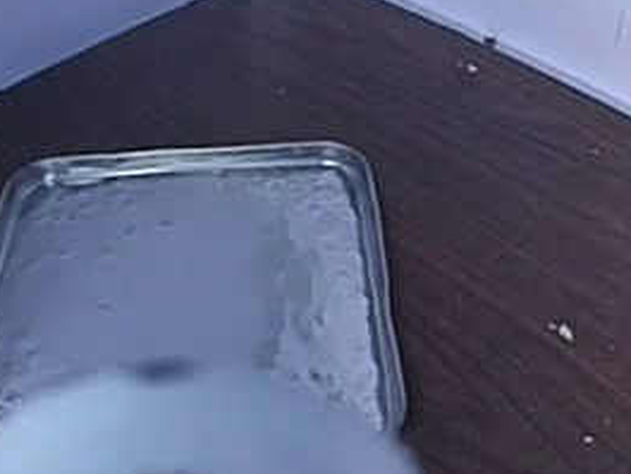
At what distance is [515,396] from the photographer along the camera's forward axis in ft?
1.035

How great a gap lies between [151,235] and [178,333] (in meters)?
0.064

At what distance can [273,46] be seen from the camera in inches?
20.38

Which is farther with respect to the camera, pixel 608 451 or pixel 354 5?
pixel 354 5

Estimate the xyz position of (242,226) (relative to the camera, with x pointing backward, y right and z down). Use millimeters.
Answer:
(-384, -34, -5)

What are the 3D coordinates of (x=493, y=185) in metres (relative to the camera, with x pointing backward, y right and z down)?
(-0.413, 0.092, -0.027)

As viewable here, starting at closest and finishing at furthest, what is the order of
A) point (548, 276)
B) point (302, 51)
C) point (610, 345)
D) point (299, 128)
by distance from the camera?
point (610, 345), point (548, 276), point (299, 128), point (302, 51)

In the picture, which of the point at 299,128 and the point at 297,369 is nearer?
the point at 297,369

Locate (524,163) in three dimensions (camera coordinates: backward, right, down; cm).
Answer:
(-42.7, 11.2, -4.0)

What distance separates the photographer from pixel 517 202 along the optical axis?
40.3 centimetres

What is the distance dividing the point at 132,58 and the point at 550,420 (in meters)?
0.349

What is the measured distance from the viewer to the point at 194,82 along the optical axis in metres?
0.487

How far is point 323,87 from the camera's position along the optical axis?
1.582 ft

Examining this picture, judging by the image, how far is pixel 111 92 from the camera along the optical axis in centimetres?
48.3

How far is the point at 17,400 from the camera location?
310 mm

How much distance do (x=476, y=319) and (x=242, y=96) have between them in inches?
8.20

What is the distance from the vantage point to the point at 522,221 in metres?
0.392

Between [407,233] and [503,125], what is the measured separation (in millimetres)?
110

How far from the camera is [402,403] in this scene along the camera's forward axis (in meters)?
0.308

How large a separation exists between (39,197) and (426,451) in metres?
0.235

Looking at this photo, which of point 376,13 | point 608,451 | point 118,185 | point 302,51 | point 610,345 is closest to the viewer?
point 608,451

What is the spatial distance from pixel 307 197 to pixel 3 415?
0.178 meters

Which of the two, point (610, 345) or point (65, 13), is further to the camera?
point (65, 13)
